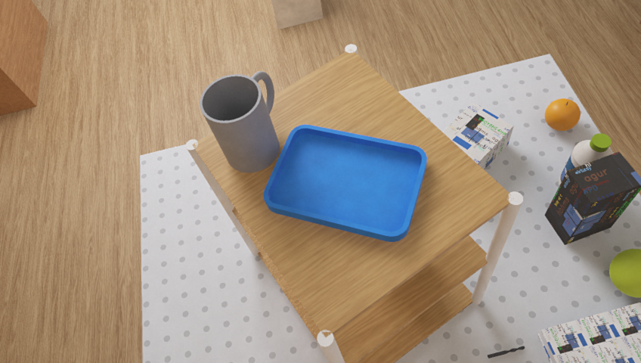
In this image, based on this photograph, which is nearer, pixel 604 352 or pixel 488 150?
pixel 604 352

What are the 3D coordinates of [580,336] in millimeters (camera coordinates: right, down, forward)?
(414, 247, 808)

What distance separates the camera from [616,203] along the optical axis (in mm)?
822

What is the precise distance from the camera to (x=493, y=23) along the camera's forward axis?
91.02 inches

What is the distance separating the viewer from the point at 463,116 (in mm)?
1015

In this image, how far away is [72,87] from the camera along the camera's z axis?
2468mm

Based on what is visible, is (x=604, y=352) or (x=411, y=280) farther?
(x=604, y=352)

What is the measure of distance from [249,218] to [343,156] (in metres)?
0.139

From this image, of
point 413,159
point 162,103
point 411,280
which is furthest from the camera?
point 162,103

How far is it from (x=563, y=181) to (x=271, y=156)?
0.505 metres

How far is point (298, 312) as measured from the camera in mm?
908

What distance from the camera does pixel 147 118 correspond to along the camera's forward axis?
229.7 cm

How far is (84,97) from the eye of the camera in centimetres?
242.0

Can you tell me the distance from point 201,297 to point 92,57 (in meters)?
2.032

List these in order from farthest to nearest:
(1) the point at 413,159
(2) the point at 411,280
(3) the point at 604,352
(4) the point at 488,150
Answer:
1. (4) the point at 488,150
2. (3) the point at 604,352
3. (2) the point at 411,280
4. (1) the point at 413,159

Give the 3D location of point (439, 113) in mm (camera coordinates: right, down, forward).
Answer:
(258, -147, 1104)

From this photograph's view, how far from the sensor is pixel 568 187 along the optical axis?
835 mm

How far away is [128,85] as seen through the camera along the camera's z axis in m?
2.422

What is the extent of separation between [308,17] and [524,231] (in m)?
1.807

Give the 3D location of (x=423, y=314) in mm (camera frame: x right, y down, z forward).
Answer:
(178, 230, 876)

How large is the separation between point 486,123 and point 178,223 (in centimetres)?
65.1

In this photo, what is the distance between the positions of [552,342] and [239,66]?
192.4cm
